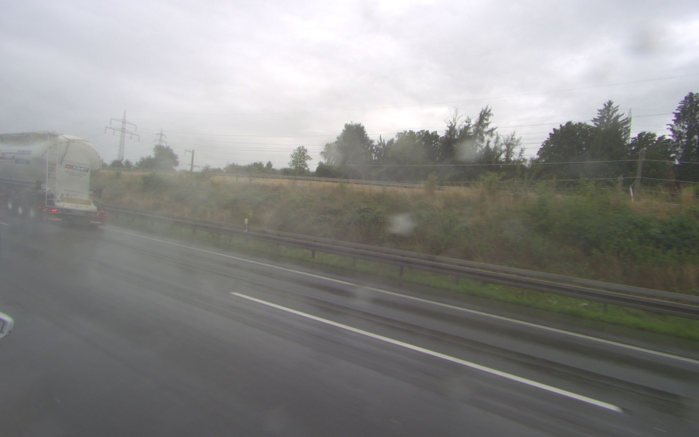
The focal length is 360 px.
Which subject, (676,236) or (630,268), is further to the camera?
(676,236)

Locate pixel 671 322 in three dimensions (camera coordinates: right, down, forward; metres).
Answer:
(7.93, 2.24, 8.88)

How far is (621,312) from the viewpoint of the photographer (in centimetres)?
948

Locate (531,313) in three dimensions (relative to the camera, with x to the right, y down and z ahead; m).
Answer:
(5.17, 2.33, 10.27)

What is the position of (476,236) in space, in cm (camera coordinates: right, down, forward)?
(560, 35, 1605)

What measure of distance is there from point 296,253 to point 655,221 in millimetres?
13815

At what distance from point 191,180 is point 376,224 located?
16.2 m

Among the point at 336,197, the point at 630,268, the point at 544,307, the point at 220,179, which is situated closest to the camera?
the point at 544,307

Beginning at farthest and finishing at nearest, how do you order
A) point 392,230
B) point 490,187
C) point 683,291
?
point 490,187 → point 392,230 → point 683,291

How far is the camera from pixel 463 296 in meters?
11.1

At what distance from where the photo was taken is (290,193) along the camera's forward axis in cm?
2529

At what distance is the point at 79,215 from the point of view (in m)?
13.3

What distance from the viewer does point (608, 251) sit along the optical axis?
12354 millimetres

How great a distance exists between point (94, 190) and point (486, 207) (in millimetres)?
18094

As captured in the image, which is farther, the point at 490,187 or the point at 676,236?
the point at 490,187

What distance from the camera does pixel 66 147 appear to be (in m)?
14.8

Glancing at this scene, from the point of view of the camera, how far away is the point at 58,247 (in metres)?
14.5

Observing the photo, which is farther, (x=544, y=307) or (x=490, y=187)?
(x=490, y=187)

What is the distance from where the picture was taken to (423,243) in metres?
16.4

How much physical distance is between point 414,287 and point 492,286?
3054 mm

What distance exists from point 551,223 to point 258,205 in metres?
17.3

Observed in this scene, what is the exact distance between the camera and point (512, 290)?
35.8ft

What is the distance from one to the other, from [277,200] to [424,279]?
1464cm
